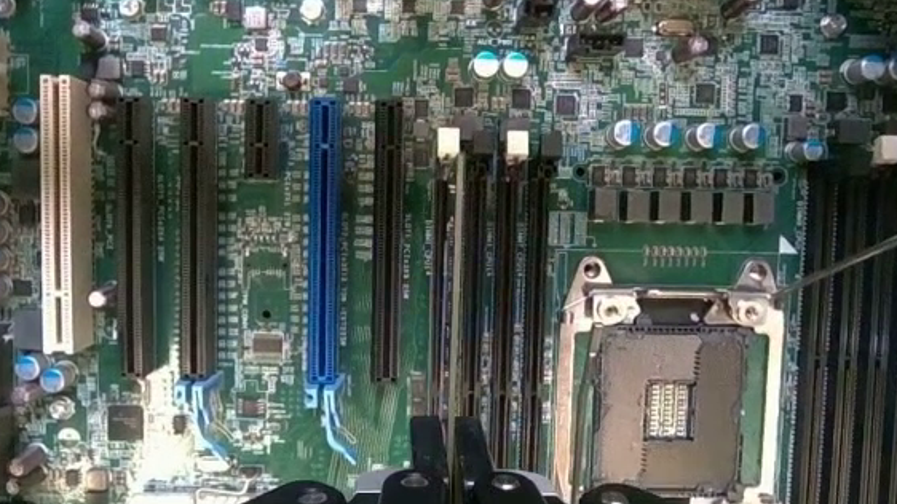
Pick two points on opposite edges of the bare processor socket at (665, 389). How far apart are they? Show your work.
Physical size ~ 7.6 cm
Edge pixels: (556, 385), (779, 394)
Size in the image = sqrt((779 - 556)**2 + (394 - 385)**2) = 223 px
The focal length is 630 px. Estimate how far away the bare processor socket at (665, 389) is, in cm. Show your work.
Depth = focal length * physical size / size in the image = 630 * 7.6 / 223 = 21.5 cm
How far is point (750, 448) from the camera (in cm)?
21.1
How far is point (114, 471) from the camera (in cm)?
21.1
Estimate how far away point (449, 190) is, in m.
0.204
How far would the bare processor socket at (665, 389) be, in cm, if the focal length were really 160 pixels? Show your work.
Depth = focal length * physical size / size in the image = 160 * 7.6 / 223 = 5.5 cm
